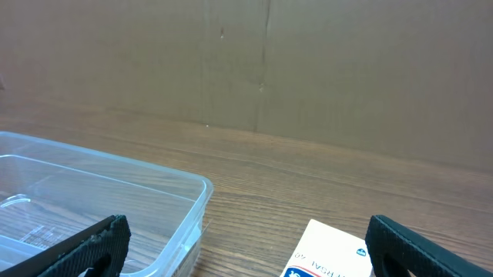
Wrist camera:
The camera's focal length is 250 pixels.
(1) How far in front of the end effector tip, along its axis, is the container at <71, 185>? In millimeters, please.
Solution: 210
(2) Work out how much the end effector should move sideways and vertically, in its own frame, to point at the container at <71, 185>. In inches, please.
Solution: 9.4 to the left; 5.1 down
